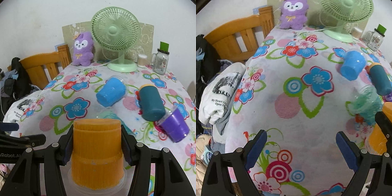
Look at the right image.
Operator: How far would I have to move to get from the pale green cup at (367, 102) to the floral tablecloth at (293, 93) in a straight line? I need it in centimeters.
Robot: I'd say 16.1 cm.
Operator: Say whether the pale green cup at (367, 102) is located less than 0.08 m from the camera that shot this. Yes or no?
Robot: no
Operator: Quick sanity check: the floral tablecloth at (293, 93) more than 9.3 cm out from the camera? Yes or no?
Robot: yes
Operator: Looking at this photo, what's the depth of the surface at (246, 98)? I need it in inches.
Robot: Approximately 8.3 in.
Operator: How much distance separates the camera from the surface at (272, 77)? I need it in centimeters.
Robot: Estimated at 23.6 cm.
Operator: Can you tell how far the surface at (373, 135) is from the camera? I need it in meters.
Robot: I'd say 0.096 m.
